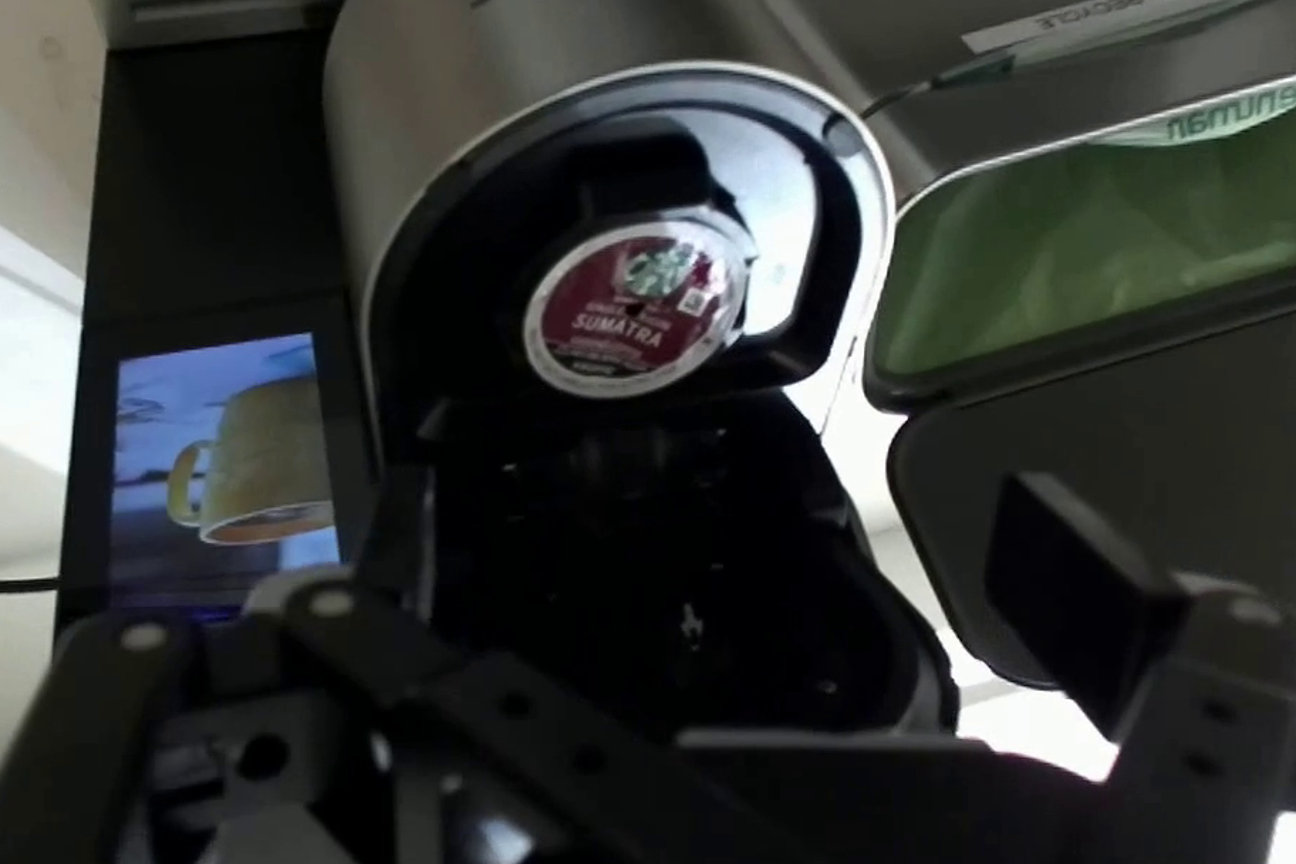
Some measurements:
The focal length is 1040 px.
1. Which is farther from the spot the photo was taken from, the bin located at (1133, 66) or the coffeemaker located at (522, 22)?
the bin
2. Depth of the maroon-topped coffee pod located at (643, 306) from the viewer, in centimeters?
Depth: 22.6 cm.
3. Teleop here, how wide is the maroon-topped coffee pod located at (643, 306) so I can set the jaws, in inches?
Looks like 2.0 in.
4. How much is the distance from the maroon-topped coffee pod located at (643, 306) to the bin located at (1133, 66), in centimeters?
I get 23.4 cm.
